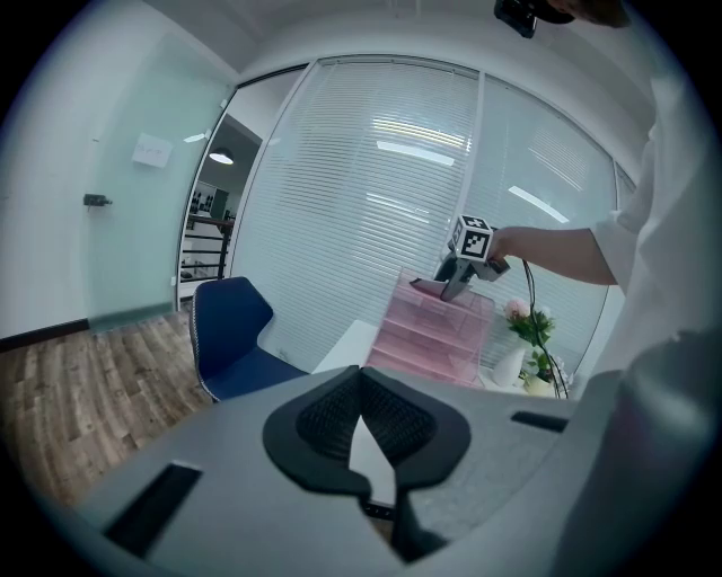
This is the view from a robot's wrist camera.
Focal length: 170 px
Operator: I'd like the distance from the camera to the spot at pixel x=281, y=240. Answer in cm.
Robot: 81.7cm.
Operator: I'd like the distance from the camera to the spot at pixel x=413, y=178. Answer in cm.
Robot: 66.0cm.
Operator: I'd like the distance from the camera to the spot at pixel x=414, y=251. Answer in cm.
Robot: 68.8cm.
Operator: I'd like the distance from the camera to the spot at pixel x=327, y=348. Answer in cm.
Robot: 81.6cm.
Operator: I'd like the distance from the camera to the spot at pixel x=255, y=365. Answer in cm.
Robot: 71.3cm.
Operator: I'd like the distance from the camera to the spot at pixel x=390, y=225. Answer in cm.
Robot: 70.1cm.
